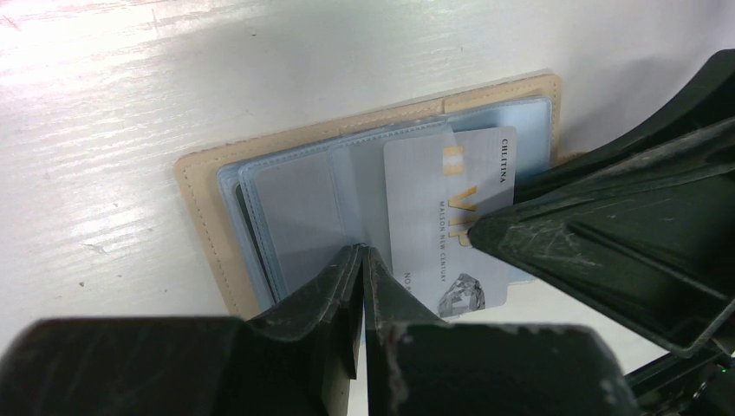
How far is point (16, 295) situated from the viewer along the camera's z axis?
0.398ft

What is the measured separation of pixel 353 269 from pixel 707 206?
4.48 inches

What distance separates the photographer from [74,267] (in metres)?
0.124

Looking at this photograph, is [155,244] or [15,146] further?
[155,244]

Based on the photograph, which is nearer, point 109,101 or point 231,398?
point 231,398

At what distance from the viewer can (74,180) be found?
115mm

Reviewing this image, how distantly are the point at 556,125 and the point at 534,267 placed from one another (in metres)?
0.072

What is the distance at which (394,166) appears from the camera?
0.139 m

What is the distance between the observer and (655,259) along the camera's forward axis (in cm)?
12.7

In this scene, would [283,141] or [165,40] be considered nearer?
[165,40]

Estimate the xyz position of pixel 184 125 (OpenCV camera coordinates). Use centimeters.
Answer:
(-6.1, -2.8, 12.0)

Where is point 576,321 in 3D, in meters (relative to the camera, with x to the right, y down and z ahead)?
(0.129, 0.069, 0.236)

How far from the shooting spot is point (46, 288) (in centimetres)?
12.3

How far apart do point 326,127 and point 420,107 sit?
0.038 metres

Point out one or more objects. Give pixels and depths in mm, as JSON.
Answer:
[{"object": "silver-grey VIP card", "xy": [452, 208], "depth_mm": 150}, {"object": "flat beige-tan card holder", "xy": [200, 217], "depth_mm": 132}]

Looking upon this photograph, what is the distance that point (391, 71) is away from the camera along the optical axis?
0.450 feet

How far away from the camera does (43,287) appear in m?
0.123

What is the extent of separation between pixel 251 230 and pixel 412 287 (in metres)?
0.069
